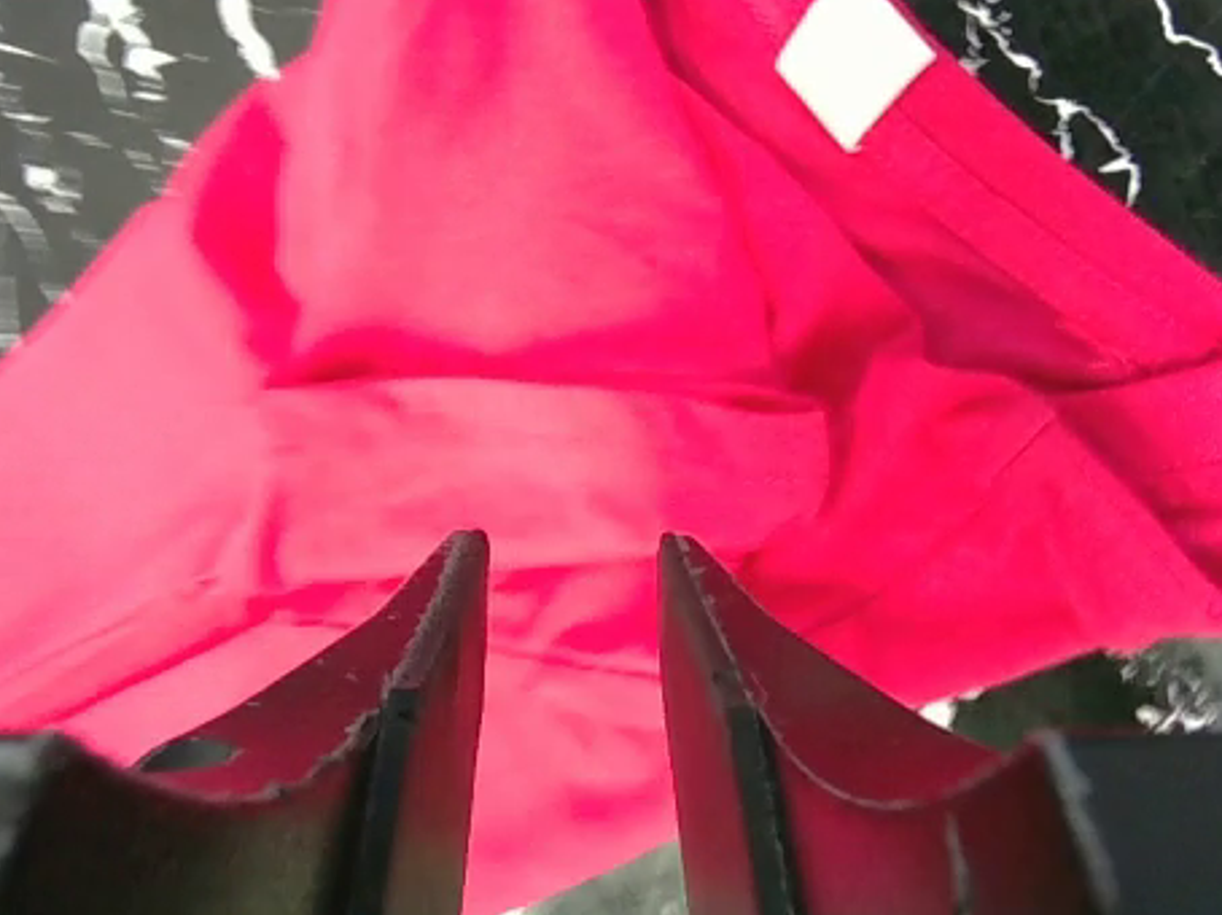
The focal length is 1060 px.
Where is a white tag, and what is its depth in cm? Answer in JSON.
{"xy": [849, 60], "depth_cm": 21.8}
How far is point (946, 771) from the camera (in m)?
0.070
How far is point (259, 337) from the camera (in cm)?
28.2
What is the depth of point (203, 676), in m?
0.319
